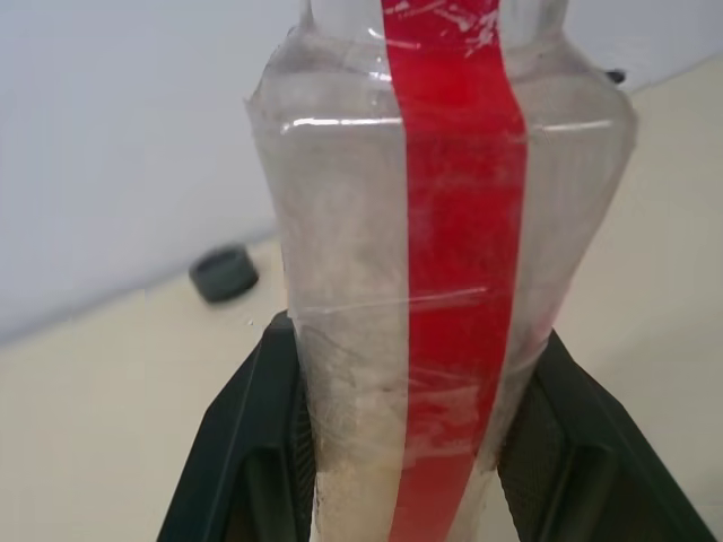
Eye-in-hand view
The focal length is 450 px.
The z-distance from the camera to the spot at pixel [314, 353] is 65 mm.
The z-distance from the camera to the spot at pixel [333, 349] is 63 mm.
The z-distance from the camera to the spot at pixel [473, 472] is 70 mm.
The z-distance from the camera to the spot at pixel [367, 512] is 75 mm.
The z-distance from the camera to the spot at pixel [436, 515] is 75 mm.
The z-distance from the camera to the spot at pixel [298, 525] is 62 mm.
